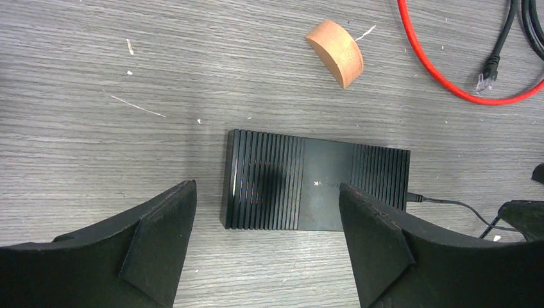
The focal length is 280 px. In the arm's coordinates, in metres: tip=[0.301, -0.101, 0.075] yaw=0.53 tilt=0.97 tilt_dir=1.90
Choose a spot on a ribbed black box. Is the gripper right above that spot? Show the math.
Ribbed black box: at (286, 170)
Spot straight below the gripper: (253, 186)
Error right in the image ≈ 0.022 m
Error up in the image ≈ 0.010 m
Image right, in the arm's axes = (cos(yaw), sin(yaw)) = (cos(0.53), sin(0.53)) = (0.863, 0.506)
Image up, in the arm's axes = (-sin(yaw), cos(yaw)) = (-0.506, 0.863)
Move = error right · image right + error up · image up = 0.022 · (0.863, 0.506) + 0.010 · (-0.506, 0.863) = (0.014, 0.020) m
New position = tip + move = (0.301, -0.101) + (0.014, 0.020) = (0.315, -0.081) m
Length of the move = √(0.014² + 0.020²) = 0.024 m
Lined up (within 0.02 m)? 0.024 ≥ 0.02, so no
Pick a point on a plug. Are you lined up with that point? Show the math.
Plug: at (488, 75)
Spot straight below the gripper: (253, 186)
Error right in the image ≈ 0.225 m
Error up in the image ≈ 0.099 m
Image right, in the arm's axes = (cos(yaw), sin(yaw)) = (cos(0.53), sin(0.53)) = (0.863, 0.506)
Image up, in the arm's axes = (-sin(yaw), cos(yaw)) = (-0.506, 0.863)
Move = error right · image right + error up · image up = 0.225 · (0.863, 0.506) + 0.099 · (-0.506, 0.863) = (0.144, 0.199) m
New position = tip + move = (0.301, -0.101) + (0.144, 0.199) = (0.445, 0.098) m
Length of the move = √(0.144² + 0.199²) = 0.246 m
Lined up (within 0.02 m)? 0.246 ≥ 0.02, so no
